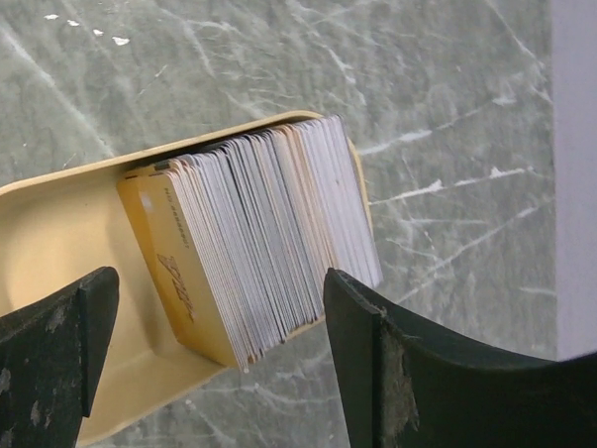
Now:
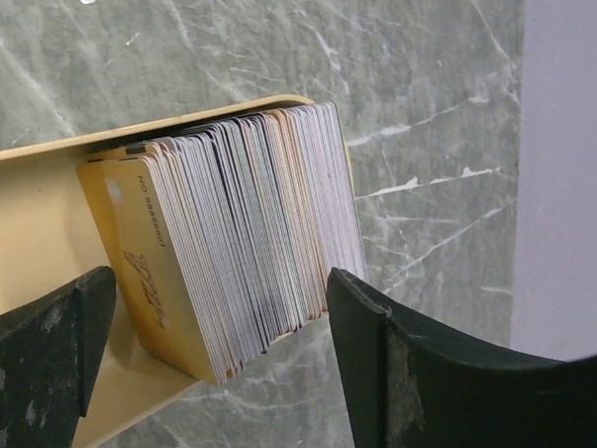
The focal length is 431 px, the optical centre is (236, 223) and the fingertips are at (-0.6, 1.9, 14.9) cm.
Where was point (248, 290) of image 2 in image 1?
[265, 286]
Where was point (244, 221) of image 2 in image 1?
[258, 226]
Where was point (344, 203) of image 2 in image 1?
[353, 207]
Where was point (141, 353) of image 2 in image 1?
[175, 343]
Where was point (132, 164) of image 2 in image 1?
[159, 178]
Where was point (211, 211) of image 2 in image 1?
[228, 217]
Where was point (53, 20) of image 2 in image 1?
[94, 61]
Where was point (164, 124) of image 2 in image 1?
[186, 143]
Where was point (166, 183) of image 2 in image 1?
[188, 194]
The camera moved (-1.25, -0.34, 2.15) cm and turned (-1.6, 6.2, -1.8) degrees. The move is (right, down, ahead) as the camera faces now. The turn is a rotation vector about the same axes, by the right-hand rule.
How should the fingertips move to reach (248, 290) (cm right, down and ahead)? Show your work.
In image 1: (265, 286)
Lens distortion: small
With the camera's turn undone = (265, 286) rotated by (1.6, -6.2, 1.8) degrees = (216, 274)
Shift in x = 216 - 248 = -32 px
Pixels from centre = 216 - 236 = -20 px
Depth = (focal length * move right - pixels from centre * move ahead) / shift = (431 * (-1.25) - (-20) * 2.15) / (-32) = (-538.75 - (-43)) / (-32) = -495.75 / (-32) = 15.5 cm
Right of the camera = (x - centre x) * depth / focal length = (248 - 236) * 15.5 / 431 = 0.4 cm
Down from the camera = (y - centre y) * depth / focal length = (290 - 223) * 15.5 / 431 = 2.4 cm
Offset = (right, down, depth) - fingertips = (0.4, 2.4, 15.5) - (-0.6, 1.9, 14.9) = (1.0, 0.5, 0.6) cm
Between the fingers? yes
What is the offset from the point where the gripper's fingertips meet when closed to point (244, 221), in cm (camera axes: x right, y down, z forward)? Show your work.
In image 1: (258, 226)
Lens distortion: small
With the camera's turn undone = (258, 226) rotated by (1.6, -6.2, 1.8) degrees = (211, 214)
Shift in x = 211 - 244 = -33 px
Pixels from centre = 211 - 236 = -25 px
Depth = (focal length * move right - pixels from centre * move ahead) / shift = (431 * (-1.25) - (-25) * 2.15) / (-33) = (-538.75 - (-53.75)) / (-33) = -485 / (-33) = 14.7 cm
Right of the camera = (x - centre x) * depth / focal length = (244 - 236) * 14.7 / 431 = 0.3 cm
Down from the camera = (y - centre y) * depth / focal length = (221 - 223) * 14.7 / 431 = -0.1 cm
Offset = (right, down, depth) - fingertips = (0.3, -0.1, 14.7) - (-0.6, 1.9, 14.9) = (0.9, -2.0, -0.2) cm
Between the fingers? maybe
